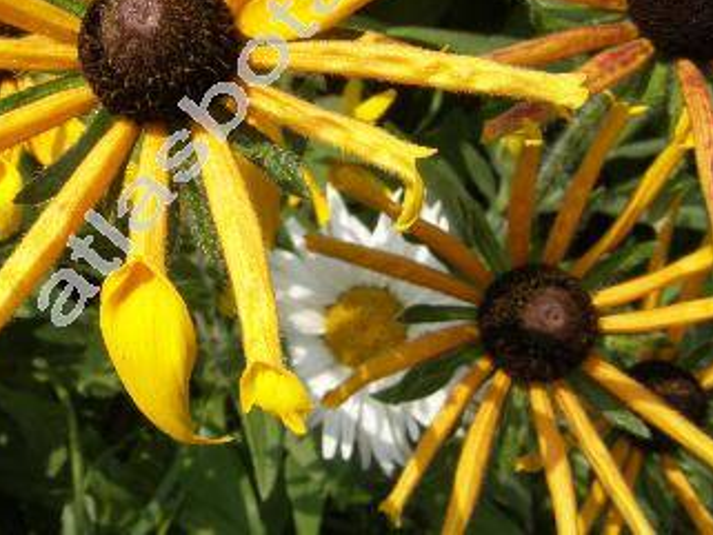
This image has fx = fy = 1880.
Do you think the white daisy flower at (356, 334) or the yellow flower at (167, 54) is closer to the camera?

The nearer to the camera, of the white daisy flower at (356, 334) and the yellow flower at (167, 54), is the yellow flower.

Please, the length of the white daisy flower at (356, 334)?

Tip to tip, the white daisy flower at (356, 334) measures about 50 mm.

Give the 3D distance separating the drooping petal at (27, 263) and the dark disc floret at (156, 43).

The distance from the drooping petal at (27, 263) to the dark disc floret at (156, 43) is 28 mm.

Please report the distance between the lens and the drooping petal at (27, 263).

The drooping petal at (27, 263) sits 209 mm from the camera.

